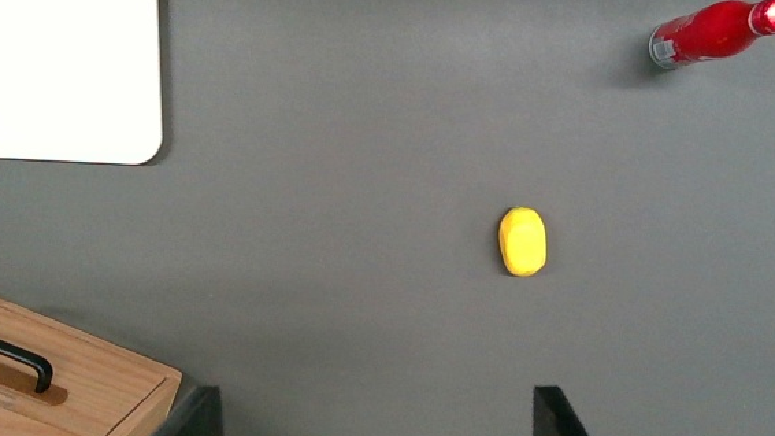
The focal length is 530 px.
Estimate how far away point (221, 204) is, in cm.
62.9
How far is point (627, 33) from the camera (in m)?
0.59
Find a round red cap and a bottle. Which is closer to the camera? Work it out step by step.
Round red cap: at (774, 15), depth ≈ 41.7 cm
Bottle: at (722, 29), depth ≈ 46.6 cm
Compare the depths: 41.7 < 46.6
Closer to the camera: round red cap
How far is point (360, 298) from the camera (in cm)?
64.8
